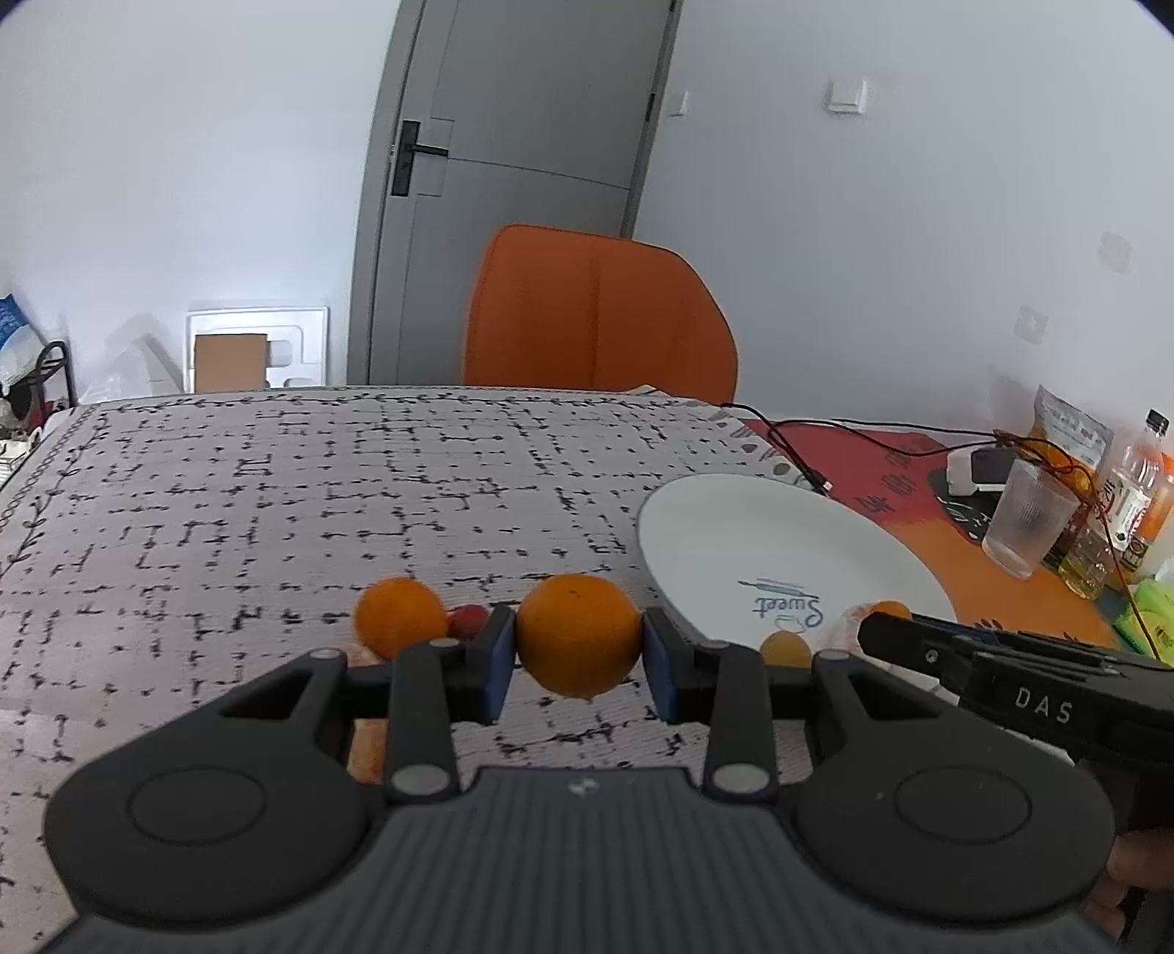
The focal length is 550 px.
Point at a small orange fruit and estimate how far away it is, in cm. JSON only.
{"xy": [577, 621], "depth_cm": 13.4}
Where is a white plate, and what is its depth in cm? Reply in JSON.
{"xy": [743, 558], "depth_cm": 34.1}
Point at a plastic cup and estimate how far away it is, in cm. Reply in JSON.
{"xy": [1037, 505], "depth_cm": 39.3}
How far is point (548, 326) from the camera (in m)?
0.76
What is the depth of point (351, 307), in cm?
149.4
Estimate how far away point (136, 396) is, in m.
1.11
